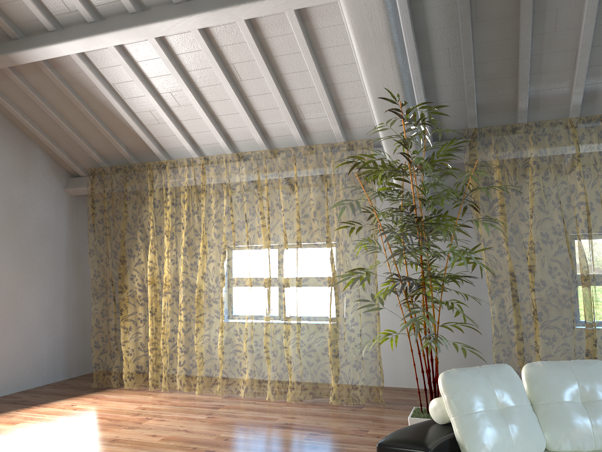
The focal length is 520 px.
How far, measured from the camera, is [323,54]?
14.7 feet

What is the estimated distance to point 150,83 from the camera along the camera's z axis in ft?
16.6

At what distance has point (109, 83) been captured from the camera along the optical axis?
5.16m

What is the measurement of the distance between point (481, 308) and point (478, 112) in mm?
2034

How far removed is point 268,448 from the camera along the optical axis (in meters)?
3.81

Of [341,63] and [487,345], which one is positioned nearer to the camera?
[341,63]

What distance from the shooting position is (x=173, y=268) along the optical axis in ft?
49.6

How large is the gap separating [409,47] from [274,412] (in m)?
3.38

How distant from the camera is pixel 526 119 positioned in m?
4.72

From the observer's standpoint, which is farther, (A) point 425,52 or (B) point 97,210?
(B) point 97,210

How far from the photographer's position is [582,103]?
14.9 ft

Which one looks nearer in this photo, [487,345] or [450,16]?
[450,16]

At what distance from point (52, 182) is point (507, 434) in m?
5.88

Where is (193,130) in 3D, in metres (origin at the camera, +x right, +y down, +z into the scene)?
(-1.16, -1.03, 5.61)

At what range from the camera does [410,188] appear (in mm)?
4992

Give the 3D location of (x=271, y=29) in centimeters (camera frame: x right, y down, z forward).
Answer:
(-25, -163, 432)

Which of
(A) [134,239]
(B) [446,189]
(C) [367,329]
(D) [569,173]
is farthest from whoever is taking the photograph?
(A) [134,239]

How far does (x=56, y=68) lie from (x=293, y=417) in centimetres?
399

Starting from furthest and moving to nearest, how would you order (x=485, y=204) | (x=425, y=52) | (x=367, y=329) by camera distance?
(x=367, y=329), (x=485, y=204), (x=425, y=52)

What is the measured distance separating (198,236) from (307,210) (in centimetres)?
363

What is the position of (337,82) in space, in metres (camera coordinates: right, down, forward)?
(0.33, -1.30, 4.73)

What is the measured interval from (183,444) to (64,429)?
1.16 meters

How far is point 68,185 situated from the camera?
660cm
